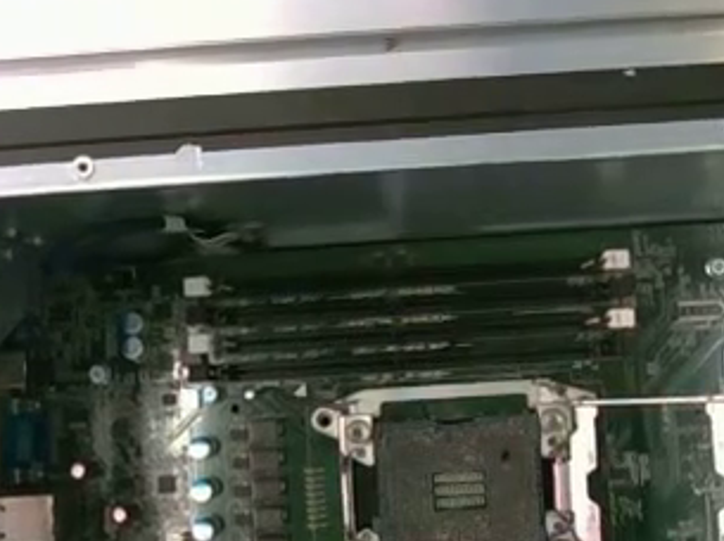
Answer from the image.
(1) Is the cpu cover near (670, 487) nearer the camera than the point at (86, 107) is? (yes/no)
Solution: no
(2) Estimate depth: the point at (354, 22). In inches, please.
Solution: 15.0 in
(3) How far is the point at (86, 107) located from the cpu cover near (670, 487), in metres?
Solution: 0.239 m
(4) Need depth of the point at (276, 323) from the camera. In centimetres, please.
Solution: 34.4 cm
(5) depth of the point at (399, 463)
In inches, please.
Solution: 13.2 in
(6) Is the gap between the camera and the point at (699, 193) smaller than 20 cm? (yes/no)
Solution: no
